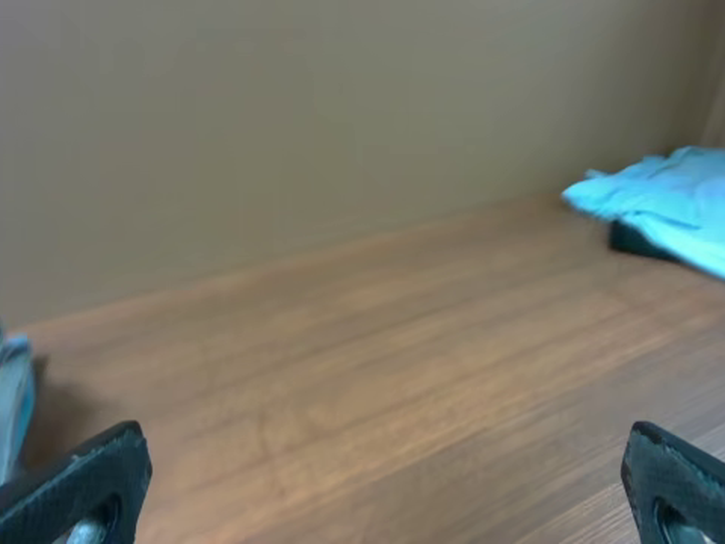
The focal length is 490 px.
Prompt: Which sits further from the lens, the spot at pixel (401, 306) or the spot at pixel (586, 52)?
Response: The spot at pixel (586, 52).

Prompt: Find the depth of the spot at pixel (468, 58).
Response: 64.1 centimeters.

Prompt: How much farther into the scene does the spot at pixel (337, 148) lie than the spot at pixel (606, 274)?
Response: 9.4 centimeters.

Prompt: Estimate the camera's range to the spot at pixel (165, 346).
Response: 48.6 centimeters.

